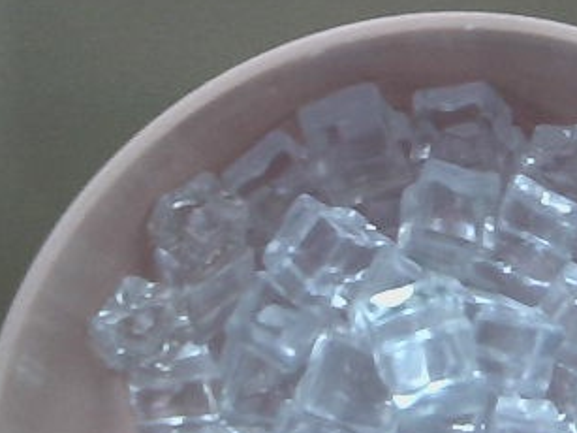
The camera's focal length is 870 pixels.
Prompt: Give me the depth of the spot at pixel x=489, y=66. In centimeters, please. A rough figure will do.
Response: 20

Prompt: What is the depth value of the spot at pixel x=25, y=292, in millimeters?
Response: 182

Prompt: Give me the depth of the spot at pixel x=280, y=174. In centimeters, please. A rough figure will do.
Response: 23

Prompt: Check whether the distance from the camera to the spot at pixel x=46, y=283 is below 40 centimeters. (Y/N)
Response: Y.

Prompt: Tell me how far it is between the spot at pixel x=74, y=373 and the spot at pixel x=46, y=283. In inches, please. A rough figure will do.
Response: 2

